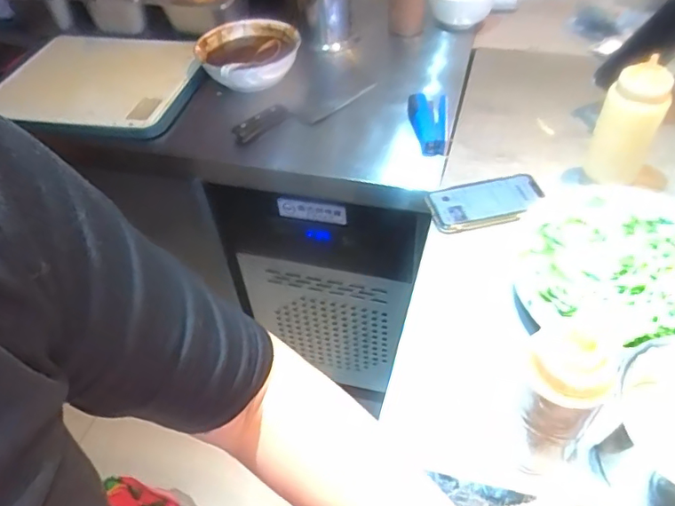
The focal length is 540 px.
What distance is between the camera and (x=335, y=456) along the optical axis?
0.338 m

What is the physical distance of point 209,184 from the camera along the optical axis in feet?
2.851

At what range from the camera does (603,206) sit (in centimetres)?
63.8

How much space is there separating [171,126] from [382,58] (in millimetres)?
432

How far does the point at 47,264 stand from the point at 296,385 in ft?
0.662

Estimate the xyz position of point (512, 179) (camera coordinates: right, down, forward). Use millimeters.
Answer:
(239, -100, 743)

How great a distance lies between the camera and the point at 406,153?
85.6 centimetres

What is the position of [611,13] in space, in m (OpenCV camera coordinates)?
(0.536, -0.468, 1.060)

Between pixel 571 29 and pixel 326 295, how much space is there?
0.726 m

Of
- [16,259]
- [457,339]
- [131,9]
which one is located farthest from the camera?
[131,9]

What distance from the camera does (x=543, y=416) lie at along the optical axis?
41.3 cm

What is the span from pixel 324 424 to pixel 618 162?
0.598 m

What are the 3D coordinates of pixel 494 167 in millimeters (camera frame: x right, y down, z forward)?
(225, -123, 780)

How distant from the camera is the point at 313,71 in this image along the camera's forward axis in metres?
1.090

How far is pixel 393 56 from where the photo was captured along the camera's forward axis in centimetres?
103.9

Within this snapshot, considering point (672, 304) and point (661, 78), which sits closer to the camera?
point (672, 304)

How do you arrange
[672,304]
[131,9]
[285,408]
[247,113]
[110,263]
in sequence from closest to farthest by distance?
[110,263] → [285,408] → [672,304] → [247,113] → [131,9]

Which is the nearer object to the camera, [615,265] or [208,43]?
[615,265]

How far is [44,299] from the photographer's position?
0.616 ft

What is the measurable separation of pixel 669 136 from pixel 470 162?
0.312 m

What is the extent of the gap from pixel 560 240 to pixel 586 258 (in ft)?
0.133

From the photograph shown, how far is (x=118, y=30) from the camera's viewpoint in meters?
1.049

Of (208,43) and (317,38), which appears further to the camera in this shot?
(317,38)
